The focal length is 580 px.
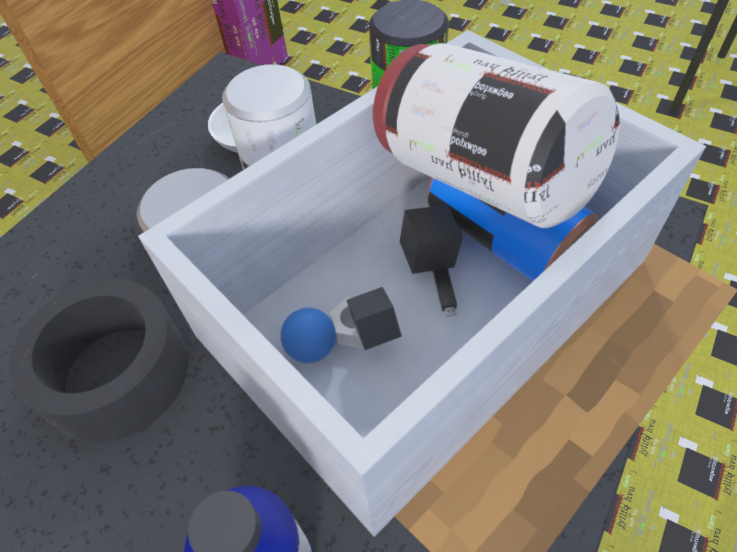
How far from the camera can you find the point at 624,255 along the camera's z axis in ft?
1.289

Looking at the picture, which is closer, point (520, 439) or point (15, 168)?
point (520, 439)

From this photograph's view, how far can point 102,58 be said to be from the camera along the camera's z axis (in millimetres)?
1662

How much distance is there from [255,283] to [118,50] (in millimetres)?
1559

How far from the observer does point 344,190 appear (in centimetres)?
45.3

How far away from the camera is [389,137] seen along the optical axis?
40.7 centimetres

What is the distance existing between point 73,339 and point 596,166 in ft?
1.266

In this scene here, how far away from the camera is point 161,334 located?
0.396 m

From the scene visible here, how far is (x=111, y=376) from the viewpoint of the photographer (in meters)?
0.433

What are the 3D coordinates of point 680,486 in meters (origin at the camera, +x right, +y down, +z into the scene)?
(0.663, 0.448, 1.239)

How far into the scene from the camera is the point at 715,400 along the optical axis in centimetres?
134.6

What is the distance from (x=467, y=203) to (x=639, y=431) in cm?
109.9

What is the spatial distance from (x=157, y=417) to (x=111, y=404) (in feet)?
0.157

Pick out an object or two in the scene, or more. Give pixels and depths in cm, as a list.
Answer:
- ball [308, 335]: 39.8 cm
- jar [498, 129]: 33.4 cm
- cube [374, 317]: 38.8 cm

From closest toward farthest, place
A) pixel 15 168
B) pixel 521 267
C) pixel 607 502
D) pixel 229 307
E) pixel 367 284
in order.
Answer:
pixel 229 307 < pixel 607 502 < pixel 521 267 < pixel 367 284 < pixel 15 168

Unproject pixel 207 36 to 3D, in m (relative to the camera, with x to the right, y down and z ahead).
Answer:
(-0.549, -0.819, 1.988)

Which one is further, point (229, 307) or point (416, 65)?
point (416, 65)

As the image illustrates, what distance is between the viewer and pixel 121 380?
0.377 m
